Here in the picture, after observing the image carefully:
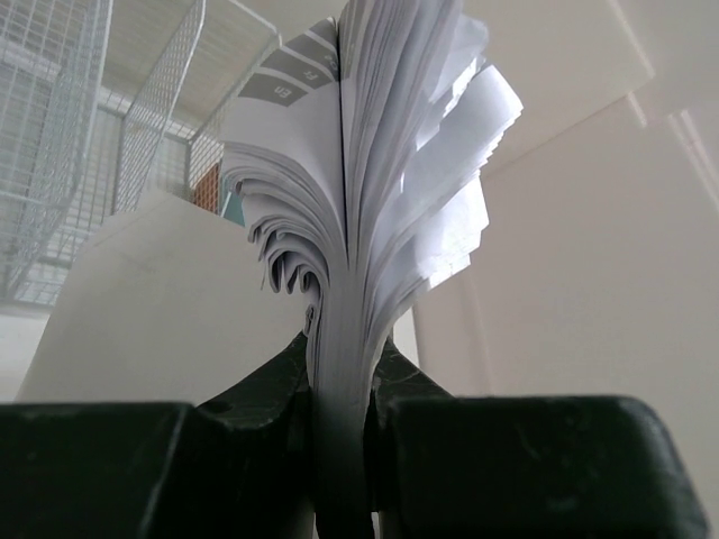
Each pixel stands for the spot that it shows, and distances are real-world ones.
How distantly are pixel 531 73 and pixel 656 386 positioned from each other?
1.618 ft

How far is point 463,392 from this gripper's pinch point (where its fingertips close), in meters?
0.726

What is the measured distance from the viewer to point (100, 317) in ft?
0.656

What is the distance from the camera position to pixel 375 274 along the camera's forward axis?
0.268ft

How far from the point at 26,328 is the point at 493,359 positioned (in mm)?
686

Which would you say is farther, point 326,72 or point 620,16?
point 620,16

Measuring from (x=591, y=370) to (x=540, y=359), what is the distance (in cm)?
8.1

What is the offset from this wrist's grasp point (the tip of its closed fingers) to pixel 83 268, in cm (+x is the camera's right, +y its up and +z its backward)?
(-12.2, 1.9, -5.1)

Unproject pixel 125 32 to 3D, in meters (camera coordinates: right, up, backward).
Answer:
(-0.303, 0.311, -0.555)

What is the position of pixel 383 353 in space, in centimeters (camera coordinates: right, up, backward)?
(0.5, -1.8, -10.5)

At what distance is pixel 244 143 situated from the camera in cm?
8.7

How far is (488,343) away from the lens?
2.659 ft

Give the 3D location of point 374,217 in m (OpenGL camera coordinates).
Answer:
(0.002, 0.011, -0.080)

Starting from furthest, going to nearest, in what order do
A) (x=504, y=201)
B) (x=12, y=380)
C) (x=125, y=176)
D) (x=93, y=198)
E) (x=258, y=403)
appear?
(x=504, y=201), (x=125, y=176), (x=93, y=198), (x=12, y=380), (x=258, y=403)

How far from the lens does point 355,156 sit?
0.265ft

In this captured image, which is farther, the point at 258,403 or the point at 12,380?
the point at 12,380

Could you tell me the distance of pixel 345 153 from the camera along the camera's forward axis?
0.271 ft

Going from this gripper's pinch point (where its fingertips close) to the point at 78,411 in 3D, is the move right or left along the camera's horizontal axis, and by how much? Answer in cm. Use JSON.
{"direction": "left", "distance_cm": 1.6}

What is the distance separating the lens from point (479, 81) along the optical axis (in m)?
0.089

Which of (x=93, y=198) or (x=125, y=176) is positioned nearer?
(x=93, y=198)

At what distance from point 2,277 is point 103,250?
0.355 metres

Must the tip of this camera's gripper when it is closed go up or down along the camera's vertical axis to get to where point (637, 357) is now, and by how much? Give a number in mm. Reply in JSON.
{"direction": "down", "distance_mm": 102}

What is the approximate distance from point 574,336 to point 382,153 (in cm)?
71.8

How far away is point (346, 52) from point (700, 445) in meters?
0.698

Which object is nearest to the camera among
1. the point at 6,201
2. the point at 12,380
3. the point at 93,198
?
the point at 12,380

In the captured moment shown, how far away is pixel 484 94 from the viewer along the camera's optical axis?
8.8 cm

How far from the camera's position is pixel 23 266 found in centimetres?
47.2
